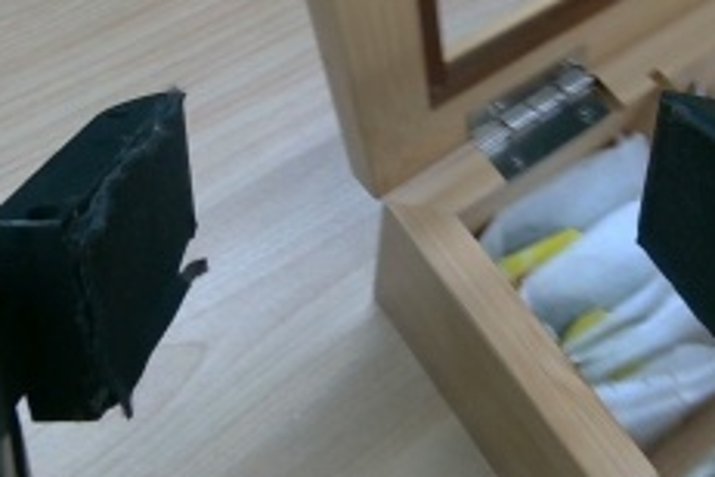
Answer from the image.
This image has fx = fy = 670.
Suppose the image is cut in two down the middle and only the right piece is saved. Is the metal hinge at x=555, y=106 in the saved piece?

yes

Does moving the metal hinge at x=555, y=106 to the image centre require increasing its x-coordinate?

no

